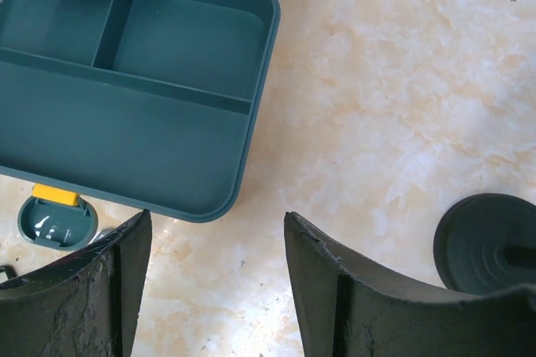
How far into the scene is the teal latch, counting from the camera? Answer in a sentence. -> The camera is 0.215 m from the teal latch.
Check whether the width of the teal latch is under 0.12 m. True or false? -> true
